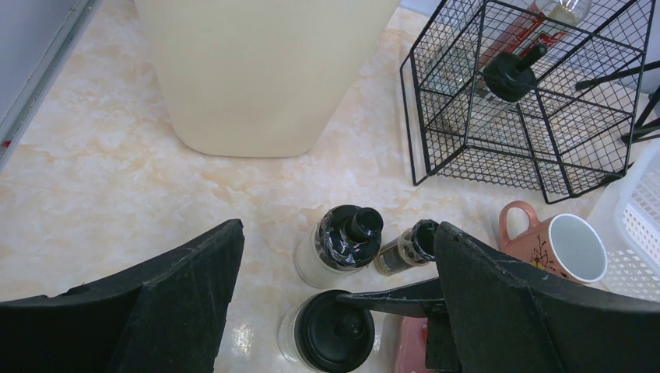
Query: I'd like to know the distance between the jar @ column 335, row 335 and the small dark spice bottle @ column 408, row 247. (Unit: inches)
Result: Approximately 4.6 inches.
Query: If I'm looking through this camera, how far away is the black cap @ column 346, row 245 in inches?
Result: Approximately 11.3 inches.
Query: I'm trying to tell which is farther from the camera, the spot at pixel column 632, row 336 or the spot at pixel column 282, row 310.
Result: The spot at pixel column 282, row 310.
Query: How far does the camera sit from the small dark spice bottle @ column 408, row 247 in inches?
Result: Approximately 13.0 inches.
